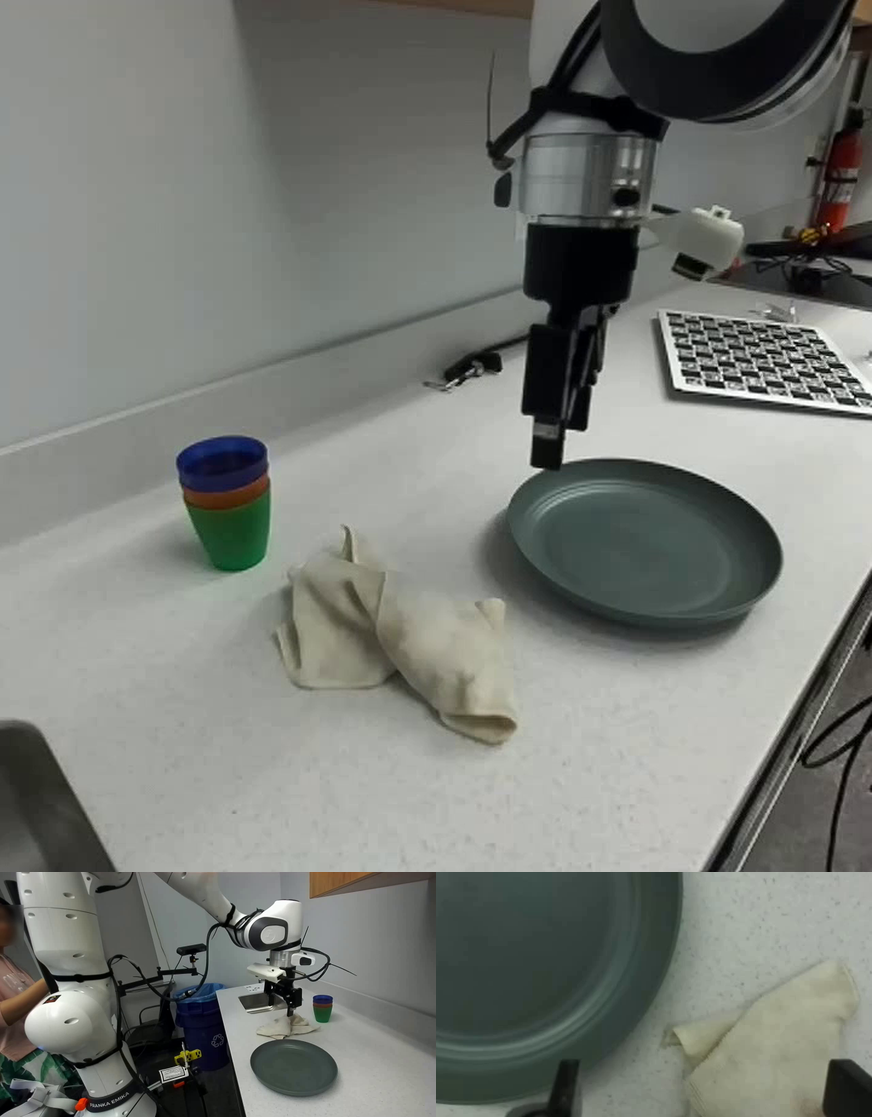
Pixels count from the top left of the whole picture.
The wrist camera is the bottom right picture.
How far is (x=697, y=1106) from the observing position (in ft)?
1.03

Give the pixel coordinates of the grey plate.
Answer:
(463, 928)

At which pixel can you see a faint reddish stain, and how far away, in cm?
[811,1113], 31.4 cm

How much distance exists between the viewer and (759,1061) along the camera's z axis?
1.017 ft

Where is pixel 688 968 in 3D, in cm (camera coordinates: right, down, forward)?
(2.3, -1.7, 31.4)

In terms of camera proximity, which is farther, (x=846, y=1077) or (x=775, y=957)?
(x=775, y=957)

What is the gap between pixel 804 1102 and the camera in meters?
0.31

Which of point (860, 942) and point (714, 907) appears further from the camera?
point (860, 942)

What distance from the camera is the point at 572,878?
27.8cm

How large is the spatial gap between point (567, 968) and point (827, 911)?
0.18 m

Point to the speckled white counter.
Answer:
(809,891)

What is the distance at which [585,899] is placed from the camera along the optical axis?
0.28 meters

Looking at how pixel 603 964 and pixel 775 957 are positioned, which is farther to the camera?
pixel 775 957

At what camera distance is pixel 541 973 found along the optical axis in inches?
11.31

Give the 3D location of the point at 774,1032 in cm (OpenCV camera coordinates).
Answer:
(8.1, 2.6, 31.2)

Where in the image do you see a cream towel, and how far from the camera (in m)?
(766,1084), 0.310 m

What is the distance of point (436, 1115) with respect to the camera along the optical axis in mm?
301

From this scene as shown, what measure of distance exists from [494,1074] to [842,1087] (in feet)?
0.68

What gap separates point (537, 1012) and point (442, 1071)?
7.1 cm

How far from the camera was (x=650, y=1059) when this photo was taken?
0.33m

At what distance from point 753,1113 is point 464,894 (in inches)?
9.15
